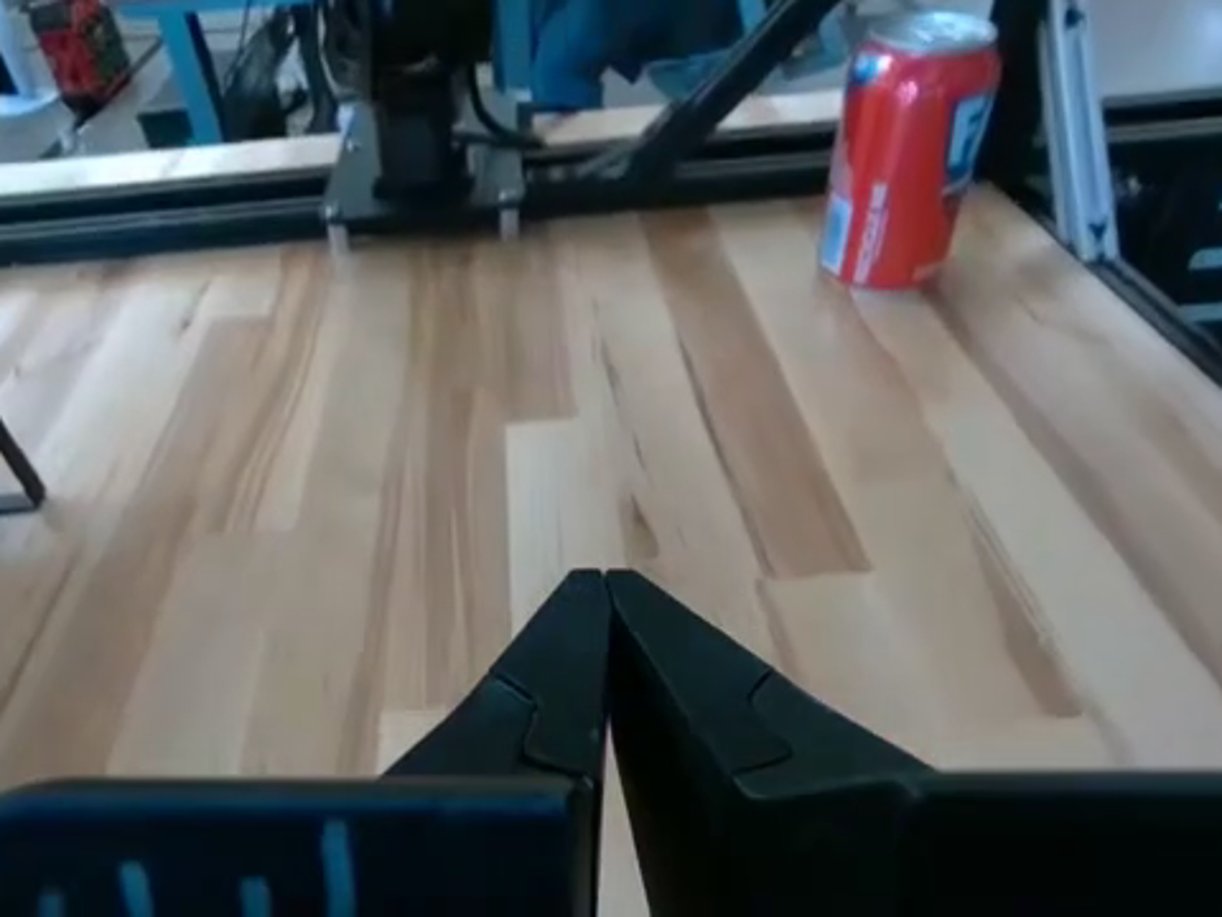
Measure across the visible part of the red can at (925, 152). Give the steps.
Real size: about 6.2 cm
Endpoints: (839, 136), (974, 161)
Size in the image = sqrt((974 - 839)^2 + (161 - 136)^2) = 137 px
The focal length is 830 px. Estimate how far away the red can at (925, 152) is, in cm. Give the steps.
Depth = focal length * real size / size in the image = 830 * 6.2 / 137 = 37.6 cm
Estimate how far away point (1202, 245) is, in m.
0.550
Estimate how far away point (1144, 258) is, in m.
0.557
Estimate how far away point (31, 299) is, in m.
0.499
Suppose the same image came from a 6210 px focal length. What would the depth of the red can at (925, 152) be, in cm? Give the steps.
Depth = focal length * real size / size in the image = 6210 * 6.2 / 137 = 281.0 cm
